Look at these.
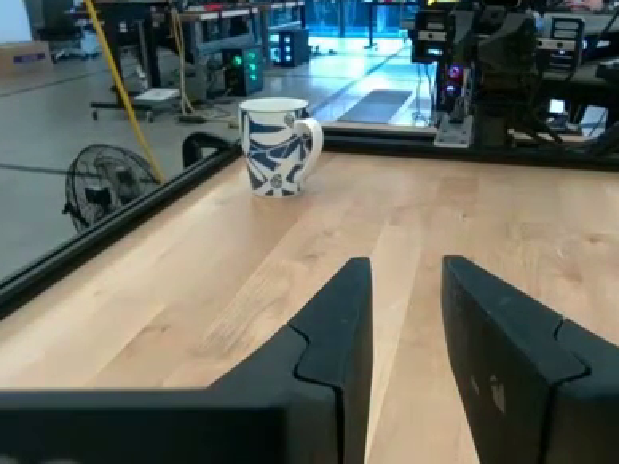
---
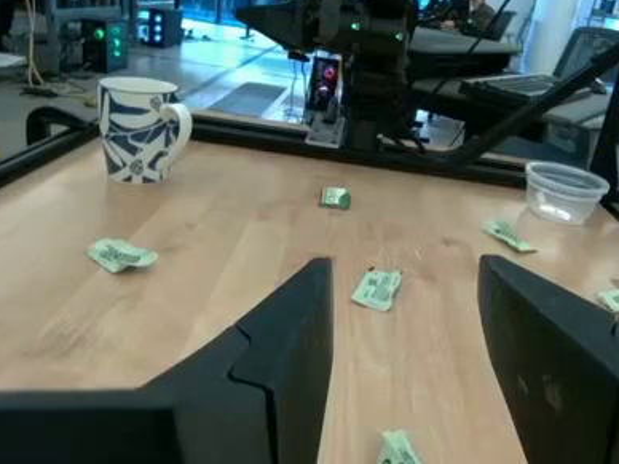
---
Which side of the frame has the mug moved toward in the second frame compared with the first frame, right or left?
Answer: Left
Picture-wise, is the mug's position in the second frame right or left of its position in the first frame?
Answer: Left
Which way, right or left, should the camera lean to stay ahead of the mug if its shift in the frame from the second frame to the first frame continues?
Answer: Right
